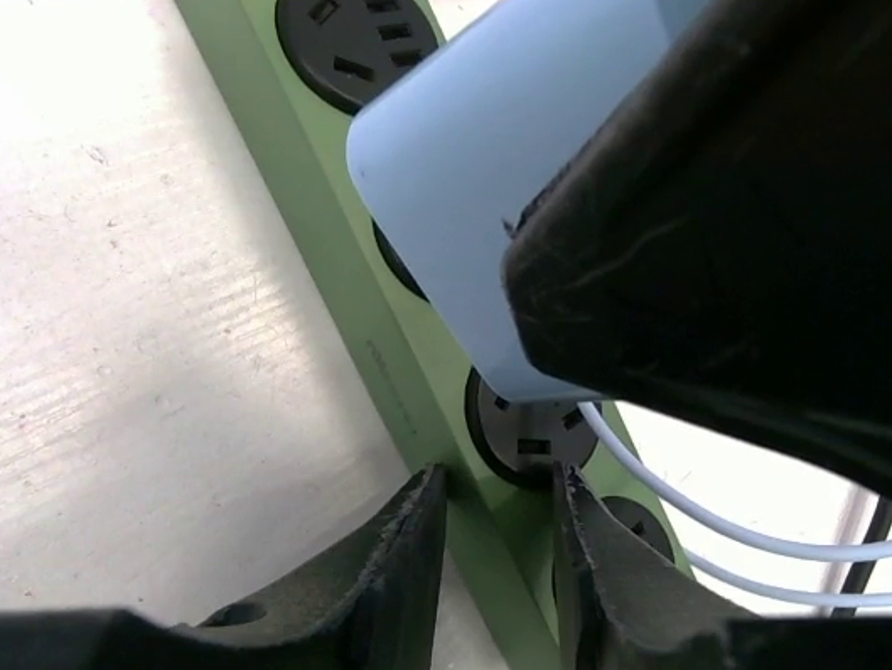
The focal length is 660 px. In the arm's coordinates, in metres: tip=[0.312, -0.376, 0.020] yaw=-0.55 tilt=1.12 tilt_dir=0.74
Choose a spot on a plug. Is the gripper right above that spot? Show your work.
Plug: at (491, 147)
Going straight down, the gripper lands at: (499, 480)
Error right in the image ≈ -0.045 m
Error up in the image ≈ 0.026 m
Image right, in the arm's axes = (cos(yaw), sin(yaw)) = (cos(-0.55), sin(-0.55)) = (0.853, -0.523)
Image up, in the arm's axes = (-sin(yaw), cos(yaw)) = (0.523, 0.853)
Move = error right × image right + error up × image up = -0.045 × (0.853, -0.523) + 0.026 × (0.523, 0.853) = (-0.025, 0.046) m
Target = tip + move = (0.312, -0.376) + (-0.025, 0.046) = (0.287, -0.330) m
Length of the move = √((-0.025)² + 0.046²) = 0.052 m
Lined up (within 0.02 m)? 0.052 ≥ 0.02, so no
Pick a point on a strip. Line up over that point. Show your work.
Strip: at (331, 240)
Going straight down, the gripper lands at: (499, 480)
Error right in the image ≈ -0.041 m
Error up in the image ≈ 0.049 m
Image right, in the arm's axes = (cos(yaw), sin(yaw)) = (cos(-0.55), sin(-0.55)) = (0.853, -0.523)
Image up, in the arm's axes = (-sin(yaw), cos(yaw)) = (0.523, 0.853)
Move = error right × image right + error up × image up = -0.041 × (0.853, -0.523) + 0.049 × (0.523, 0.853) = (-0.009, 0.063) m
Target = tip + move = (0.312, -0.376) + (-0.009, 0.063) = (0.303, -0.313) m
Length of the move = √((-0.009)² + 0.063²) = 0.064 m
Already lined up (within 0.02 m)? 0.064 ≥ 0.02, so no
